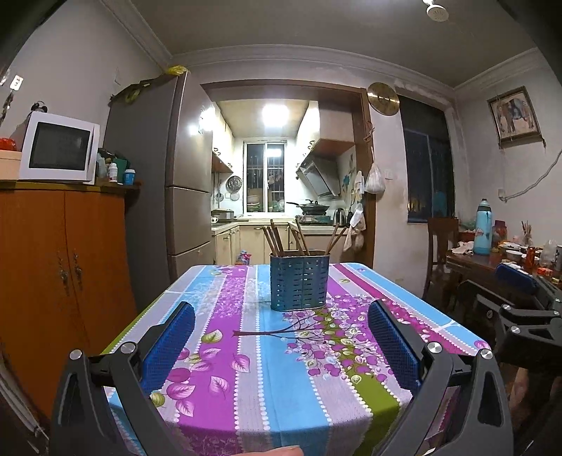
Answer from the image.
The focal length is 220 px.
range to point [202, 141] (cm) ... 125
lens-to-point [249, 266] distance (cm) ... 92
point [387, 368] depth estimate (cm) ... 28
